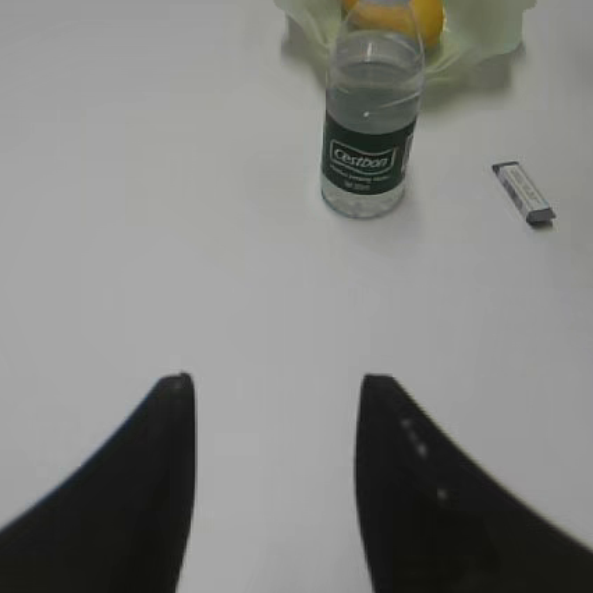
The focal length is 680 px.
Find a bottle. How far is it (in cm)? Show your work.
Position in the image: (375, 74)
Edge pixels: (327, 78), (421, 86)
Size in the image = √((421 - 327)² + (86 - 78)²) = 94 px
True size ≈ 5.5 cm
Distance = focal length × true size / size in the image = 680 × 5.5 / 94 = 39.8 cm
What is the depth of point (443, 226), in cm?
46.9
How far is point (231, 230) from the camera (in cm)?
46.7
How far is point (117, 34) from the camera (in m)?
0.629
